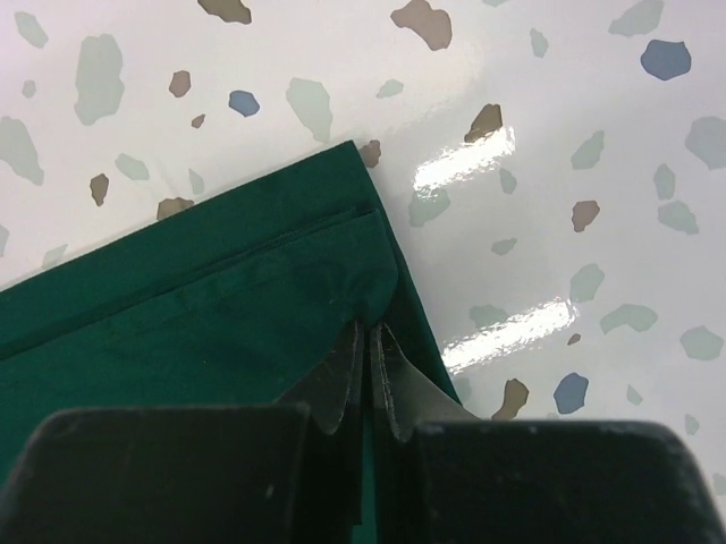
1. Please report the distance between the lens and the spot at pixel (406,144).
14.4cm
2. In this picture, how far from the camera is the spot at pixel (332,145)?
14.4cm
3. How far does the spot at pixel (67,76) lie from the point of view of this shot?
13.9cm
